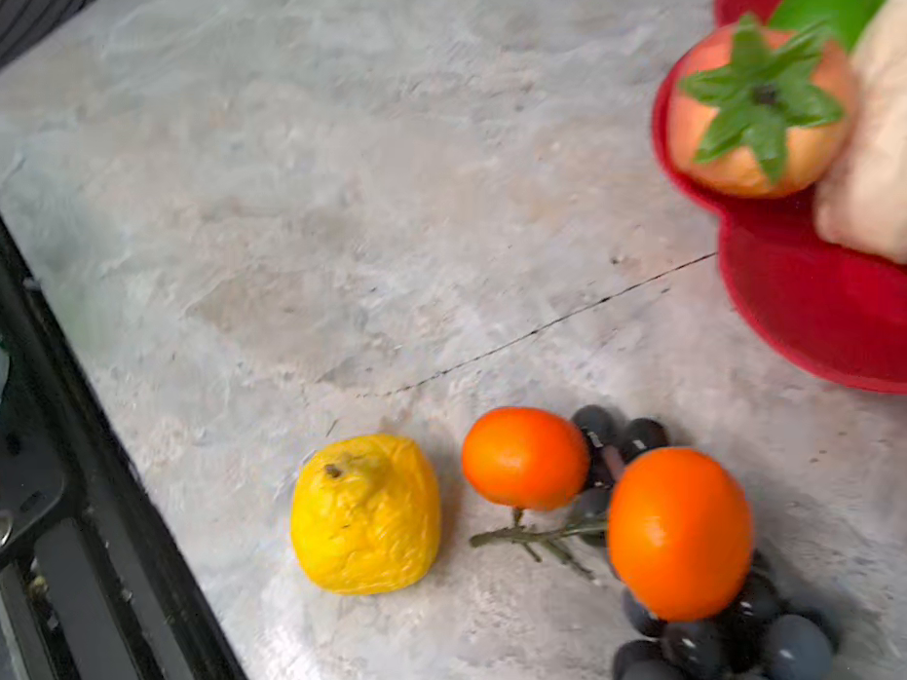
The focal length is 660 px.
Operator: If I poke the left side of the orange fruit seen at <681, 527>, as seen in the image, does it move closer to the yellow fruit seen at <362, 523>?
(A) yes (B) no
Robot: B
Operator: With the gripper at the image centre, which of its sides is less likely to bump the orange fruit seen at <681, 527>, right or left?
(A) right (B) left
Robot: B
